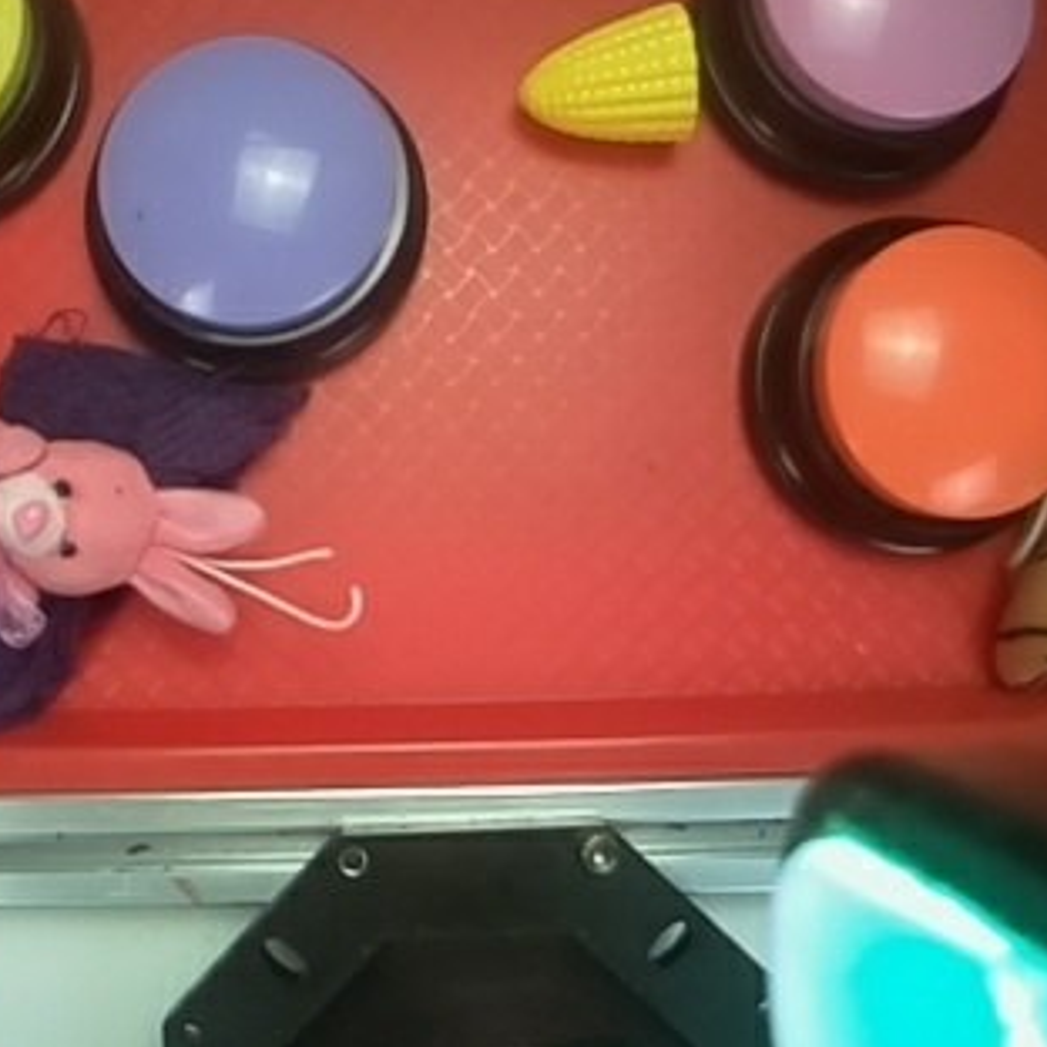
If the image were flipped top-to-bottom, would the yellow corn toy near (615, 75) lie to the right or left of the orange button near (958, 370)?
[A] right
[B] left
Answer:
B
If this photo were flipped upside down, would the lavender button near (250, 182) appear below the orange button near (958, 370)?
[A] no
[B] yes
Answer:
B
Looking at a see-through print of this image from the printed side, is the pink bunny near (48, 511) to the right or left of the lavender button near (250, 182)?
[A] left
[B] right
Answer:
A
If a robot misplaced the yellow corn toy near (615, 75) onto the pink bunny near (48, 511)'s location, which direction in the image fixes it, left or right?
[A] right
[B] left
Answer:
A
